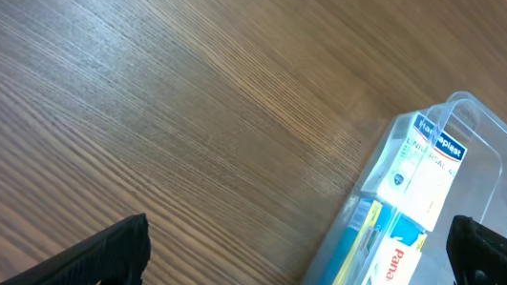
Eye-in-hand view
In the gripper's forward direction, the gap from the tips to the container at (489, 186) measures 8.8 in.
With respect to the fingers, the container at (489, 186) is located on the right.
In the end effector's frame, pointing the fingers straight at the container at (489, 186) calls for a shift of 8.8 in right and 6.2 in down.
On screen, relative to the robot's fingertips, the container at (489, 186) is higher.
